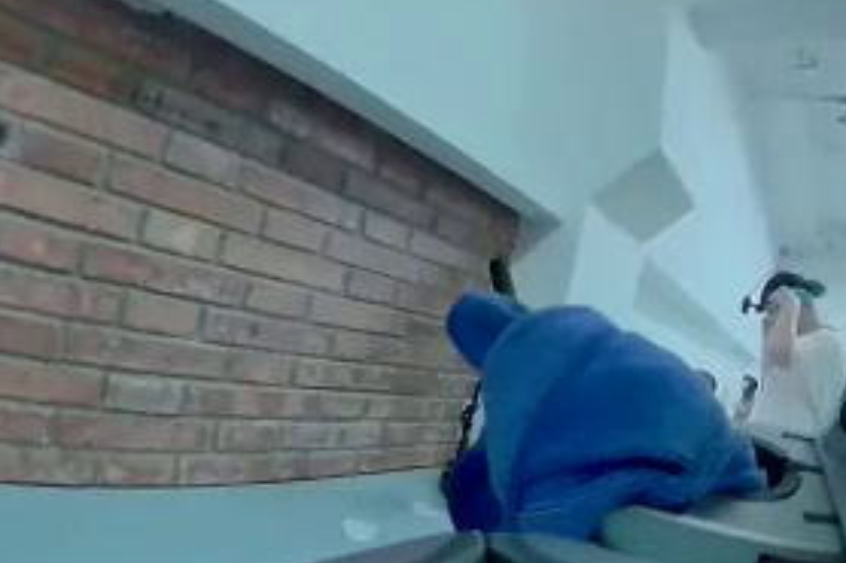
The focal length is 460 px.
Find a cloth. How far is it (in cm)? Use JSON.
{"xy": [597, 421], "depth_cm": 14.7}
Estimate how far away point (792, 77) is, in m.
2.398
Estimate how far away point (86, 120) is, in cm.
45.8
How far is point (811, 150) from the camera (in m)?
3.019
